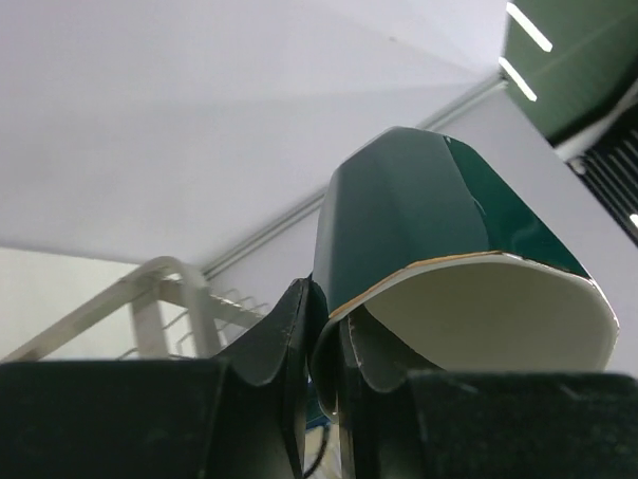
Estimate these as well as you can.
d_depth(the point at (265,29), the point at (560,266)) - 0.441 m.
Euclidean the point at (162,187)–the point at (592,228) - 0.887 m.
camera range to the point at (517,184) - 0.950 m.
